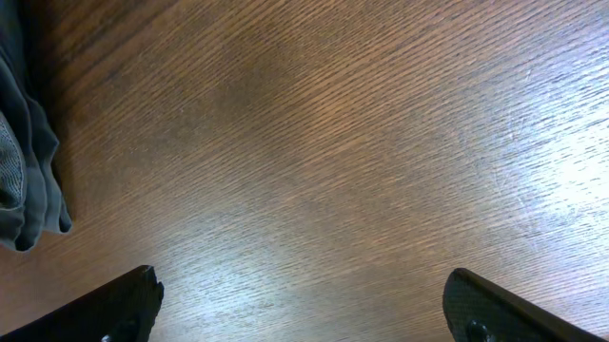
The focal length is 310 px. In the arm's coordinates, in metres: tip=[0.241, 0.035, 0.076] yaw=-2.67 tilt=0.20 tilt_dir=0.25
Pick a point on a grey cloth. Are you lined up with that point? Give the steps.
Grey cloth: at (32, 207)
Going straight down, the gripper lands at: (333, 172)
Error right in the image ≈ -0.214 m
Error up in the image ≈ -0.041 m
Image right, in the arm's axes = (cos(yaw), sin(yaw)) = (cos(-2.67), sin(-2.67)) = (-0.891, -0.454)
Image up, in the arm's axes = (-sin(yaw), cos(yaw)) = (0.454, -0.891)
Move = error right × image right + error up × image up = -0.214 × (-0.891, -0.454) + (-0.041) × (0.454, -0.891) = (0.172, 0.134) m
Target = tip + move = (0.241, 0.035) + (0.172, 0.134) = (0.413, 0.169) m
Length of the move = √(0.172² + 0.134²) = 0.218 m
Lined up (within 0.02 m)? 0.218 ≥ 0.02, so no
